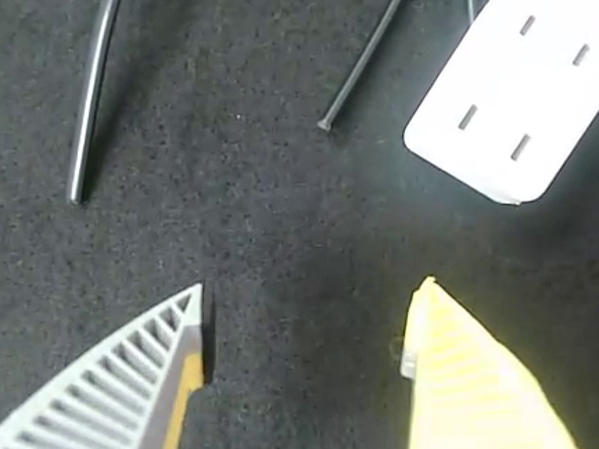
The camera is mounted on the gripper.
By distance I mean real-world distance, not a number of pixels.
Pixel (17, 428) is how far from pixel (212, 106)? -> 9.5 cm
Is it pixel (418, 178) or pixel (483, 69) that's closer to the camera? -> Pixel (483, 69)
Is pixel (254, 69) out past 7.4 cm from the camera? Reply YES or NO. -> YES
